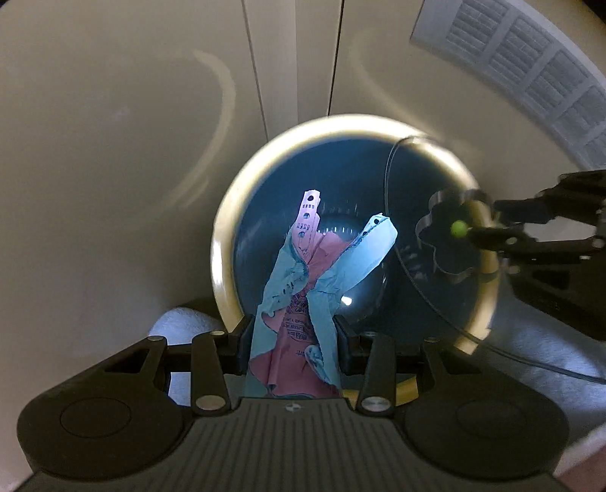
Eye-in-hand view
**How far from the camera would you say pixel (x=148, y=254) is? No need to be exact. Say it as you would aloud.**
Two hundred ten millimetres.

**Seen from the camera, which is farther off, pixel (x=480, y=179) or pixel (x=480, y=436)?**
Pixel (x=480, y=179).

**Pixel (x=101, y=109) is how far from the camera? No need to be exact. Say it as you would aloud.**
One hundred three millimetres.

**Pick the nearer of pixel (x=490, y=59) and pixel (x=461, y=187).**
Pixel (x=490, y=59).

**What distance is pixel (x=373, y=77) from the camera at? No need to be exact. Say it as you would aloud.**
Two hundred twenty-nine millimetres.

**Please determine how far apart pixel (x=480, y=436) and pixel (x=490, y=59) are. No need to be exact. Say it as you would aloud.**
Two hundred thirty-seven millimetres.

